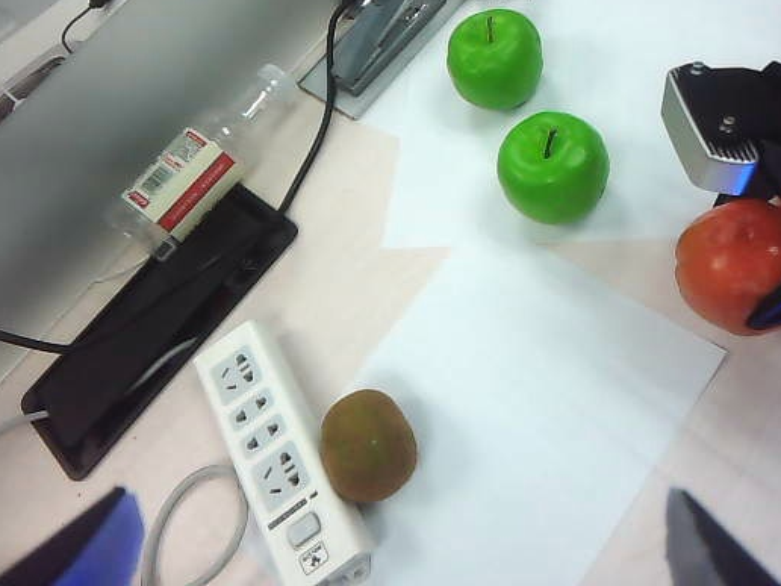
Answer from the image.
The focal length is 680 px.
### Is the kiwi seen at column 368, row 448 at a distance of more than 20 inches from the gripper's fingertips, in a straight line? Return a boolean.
false

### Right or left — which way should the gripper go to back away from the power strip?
right

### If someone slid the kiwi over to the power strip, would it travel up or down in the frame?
down

